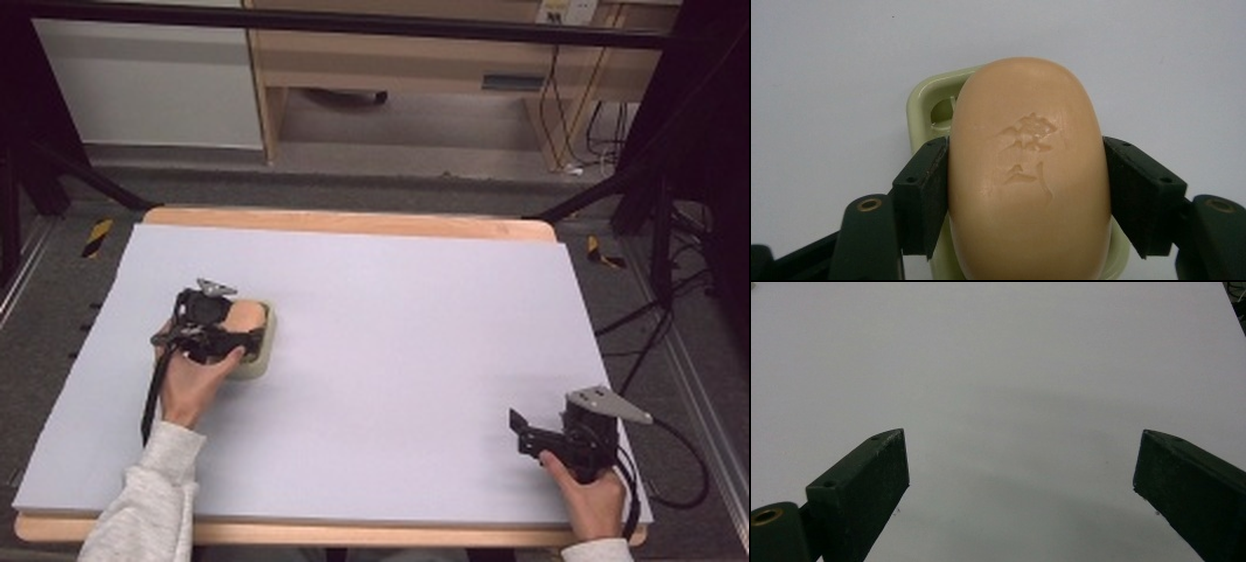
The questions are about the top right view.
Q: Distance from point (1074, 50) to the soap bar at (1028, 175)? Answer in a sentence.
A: The straight-line distance between the soap bar at (1028, 175) and point (1074, 50) is 5.8 in.
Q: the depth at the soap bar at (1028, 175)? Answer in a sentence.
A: The soap bar at (1028, 175) sits 3.0 in from the camera.
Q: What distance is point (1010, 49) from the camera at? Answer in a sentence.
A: From the viewpoint of this photo, point (1010, 49) is 7.6 in away.
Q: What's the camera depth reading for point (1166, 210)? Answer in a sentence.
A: From the look of it, point (1166, 210) is 2.6 in from the camera.
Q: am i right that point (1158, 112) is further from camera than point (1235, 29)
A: nope
